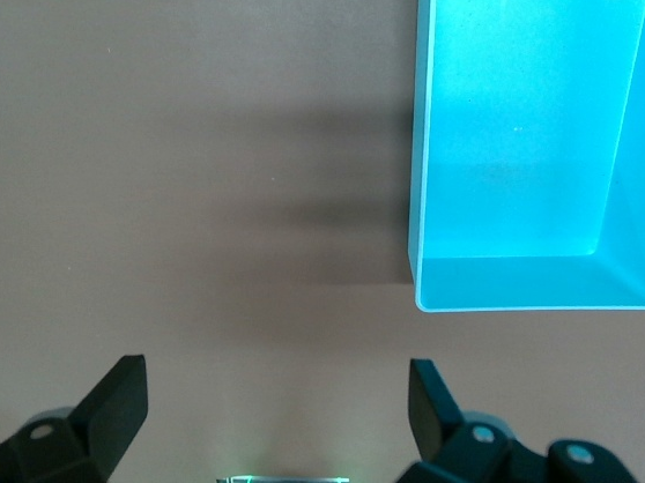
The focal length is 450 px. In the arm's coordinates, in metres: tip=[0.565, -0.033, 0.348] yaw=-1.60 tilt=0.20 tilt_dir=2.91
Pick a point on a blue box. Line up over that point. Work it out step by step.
Blue box: at (546, 153)
Spot straight below the gripper: (310, 164)
Gap right in the image ≈ 0.257 m
Gap up in the image ≈ 0.013 m
Image right, in the arm's axes = (cos(yaw), sin(yaw)) = (cos(-1.60), sin(-1.60)) = (-0.029, -1.000)
Image up, in the arm's axes = (-sin(yaw), cos(yaw)) = (1.000, -0.029)
Move = gap right * image right + gap up * image up = 0.257 * (-0.029, -1.000) + 0.013 * (1.000, -0.029) = (0.006, -0.257) m
Goal = tip + move = (0.565, -0.033) + (0.006, -0.257) = (0.571, -0.290) m
Distance to move = sqrt(0.006^2 + (-0.257)^2) = 0.257 m
Lined up already (within 0.02 m)? 0.257 >= 0.02, so no
